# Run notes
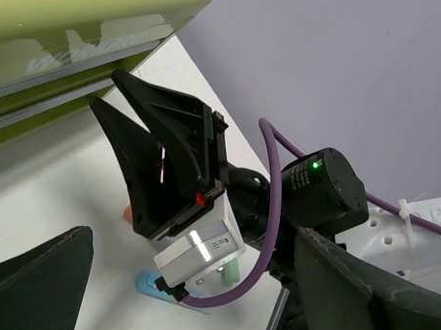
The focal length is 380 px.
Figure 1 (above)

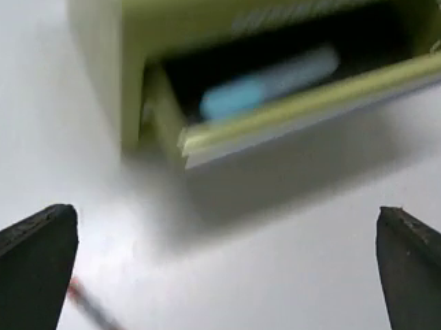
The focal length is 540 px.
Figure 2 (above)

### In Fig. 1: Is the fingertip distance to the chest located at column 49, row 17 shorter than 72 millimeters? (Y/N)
N

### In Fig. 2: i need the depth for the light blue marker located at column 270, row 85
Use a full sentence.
Along the camera's viewing axis, the light blue marker located at column 270, row 85 is 396 millimeters out.

